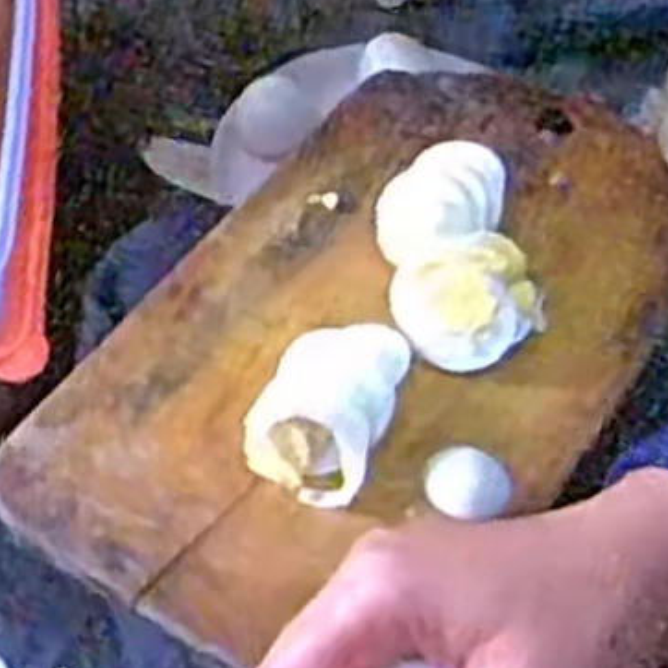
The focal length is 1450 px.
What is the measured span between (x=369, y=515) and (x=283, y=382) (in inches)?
2.29

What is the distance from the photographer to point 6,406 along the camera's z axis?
0.679 m

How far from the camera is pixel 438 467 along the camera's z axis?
0.522 metres

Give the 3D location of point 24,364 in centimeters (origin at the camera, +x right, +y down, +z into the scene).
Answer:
(-13.6, 1.3, 63.5)

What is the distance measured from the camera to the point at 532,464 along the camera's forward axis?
1.744 feet

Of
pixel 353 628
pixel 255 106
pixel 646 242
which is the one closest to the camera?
pixel 353 628

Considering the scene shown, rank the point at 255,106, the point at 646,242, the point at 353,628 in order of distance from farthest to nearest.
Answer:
the point at 255,106
the point at 646,242
the point at 353,628

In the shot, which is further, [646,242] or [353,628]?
[646,242]

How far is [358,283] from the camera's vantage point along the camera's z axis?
58.1 cm

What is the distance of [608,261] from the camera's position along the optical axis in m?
0.600

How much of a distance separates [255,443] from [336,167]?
0.479 feet

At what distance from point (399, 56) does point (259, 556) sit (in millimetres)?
367

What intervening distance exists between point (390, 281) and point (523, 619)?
22.8 cm

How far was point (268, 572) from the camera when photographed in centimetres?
49.7

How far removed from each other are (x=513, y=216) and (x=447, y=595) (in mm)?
264

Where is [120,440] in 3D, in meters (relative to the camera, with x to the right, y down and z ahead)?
(-0.077, 0.038, 0.526)

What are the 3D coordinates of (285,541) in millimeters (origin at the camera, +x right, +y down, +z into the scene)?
(-17, 71, 505)

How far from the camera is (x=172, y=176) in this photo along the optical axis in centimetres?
77.8

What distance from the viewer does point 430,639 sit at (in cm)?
37.3

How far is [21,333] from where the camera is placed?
0.634 m

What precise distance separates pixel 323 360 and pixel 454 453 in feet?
0.195
